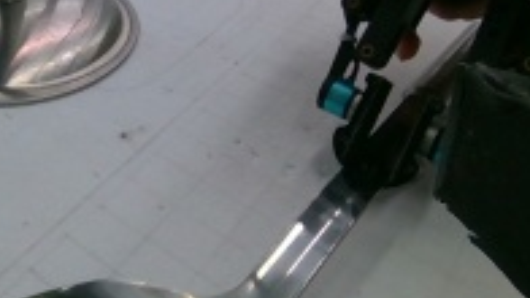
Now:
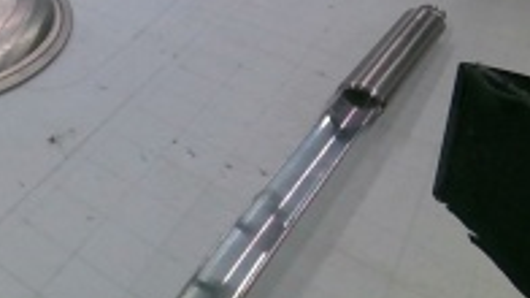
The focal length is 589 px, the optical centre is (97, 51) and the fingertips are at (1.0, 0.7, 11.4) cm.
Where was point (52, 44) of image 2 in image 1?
[123, 48]
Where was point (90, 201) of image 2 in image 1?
[161, 192]
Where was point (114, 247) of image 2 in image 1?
[185, 234]
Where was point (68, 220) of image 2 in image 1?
[141, 208]
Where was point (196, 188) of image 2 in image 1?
[259, 185]
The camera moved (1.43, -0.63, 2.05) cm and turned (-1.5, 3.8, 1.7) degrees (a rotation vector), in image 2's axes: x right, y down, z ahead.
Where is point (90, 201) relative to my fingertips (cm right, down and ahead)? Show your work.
Match in image 1: (161, 192)
Lens distortion: small
With the camera's turn undone = (161, 192) rotated by (1.5, -3.8, -1.7) degrees = (125, 174)
Disparity in x = 125 - 90 = 35 px
Pixels from centre = 125 - 97 = 28 px
Depth = (focal length * move right - pixels from centre * move ahead) / disparity = (589 * 1.43 - 28 * 2.05) / 35 = (842.27 - 57.4) / 35 = 784.87 / 35 = 22.4 cm
Right of the camera = (x - centre x) * depth / focal length = (90 - 97) * 22.4 / 589 = -0.3 cm
Down from the camera = (y - centre y) * depth / focal length = (201 - 51) * 22.4 / 589 = 5.7 cm
From the fingertips = (right, down, depth) - fingertips = (-0.3, 5.7, 22.4) - (1.0, 0.7, 11.4) = (-1.3, 5.0, 11.0) cm
Between the fingers? no
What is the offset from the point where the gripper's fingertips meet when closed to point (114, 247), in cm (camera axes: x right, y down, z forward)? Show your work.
Match in image 1: (185, 234)
Lens distortion: small
With the camera's turn undone = (185, 234) rotated by (1.5, -3.8, -1.7) degrees = (150, 214)
Disparity in x = 150 - 114 = 36 px
Pixels from centre = 150 - 97 = 53 px
Depth = (focal length * move right - pixels from centre * move ahead) / disparity = (589 * 1.43 - 53 * 2.05) / 36 = (842.27 - 108.65) / 36 = 733.62 / 36 = 20.4 cm
Right of the camera = (x - centre x) * depth / focal length = (114 - 97) * 20.4 / 589 = 0.6 cm
Down from the camera = (y - centre y) * depth / focal length = (247 - 51) * 20.4 / 589 = 6.8 cm
From the fingertips = (right, down, depth) - fingertips = (0.6, 6.8, 20.4) - (1.0, 0.7, 11.4) = (-0.4, 6.1, 9.0) cm
Between the fingers? no
